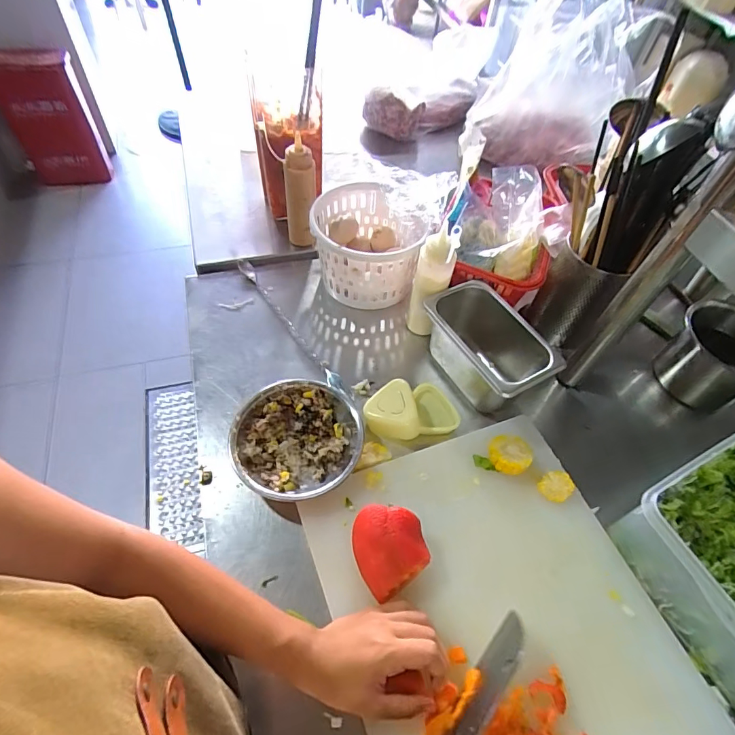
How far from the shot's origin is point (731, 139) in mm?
362

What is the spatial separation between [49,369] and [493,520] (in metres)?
1.410

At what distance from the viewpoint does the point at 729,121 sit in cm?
36.8

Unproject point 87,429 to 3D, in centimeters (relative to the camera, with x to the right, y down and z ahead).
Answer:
(-84.6, 18.8, 132.9)

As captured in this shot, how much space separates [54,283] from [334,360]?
132.3 cm

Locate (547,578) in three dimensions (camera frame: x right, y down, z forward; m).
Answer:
(0.185, 0.216, 0.451)

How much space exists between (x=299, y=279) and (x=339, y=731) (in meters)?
0.555

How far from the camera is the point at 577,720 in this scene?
0.391m

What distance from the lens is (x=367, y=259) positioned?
0.583 metres

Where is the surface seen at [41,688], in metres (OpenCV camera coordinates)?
(-0.117, 0.115, 0.158)

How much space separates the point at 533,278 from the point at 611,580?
0.370 meters

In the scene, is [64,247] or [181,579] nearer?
[181,579]

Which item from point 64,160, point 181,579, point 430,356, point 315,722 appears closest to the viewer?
point 181,579

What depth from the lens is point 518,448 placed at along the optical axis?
1.653ft

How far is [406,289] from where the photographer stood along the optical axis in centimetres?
65.7

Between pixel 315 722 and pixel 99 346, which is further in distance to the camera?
pixel 99 346

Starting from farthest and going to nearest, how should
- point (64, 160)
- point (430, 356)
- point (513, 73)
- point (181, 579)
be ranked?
point (64, 160) > point (513, 73) > point (430, 356) > point (181, 579)

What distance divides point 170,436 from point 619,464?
3.762 feet

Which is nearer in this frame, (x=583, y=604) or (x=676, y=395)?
(x=583, y=604)

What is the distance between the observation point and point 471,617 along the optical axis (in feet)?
1.426

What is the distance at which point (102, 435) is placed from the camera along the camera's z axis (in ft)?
4.383

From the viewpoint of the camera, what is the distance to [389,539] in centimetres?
42.4

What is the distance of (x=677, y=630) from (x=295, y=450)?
43.8 cm
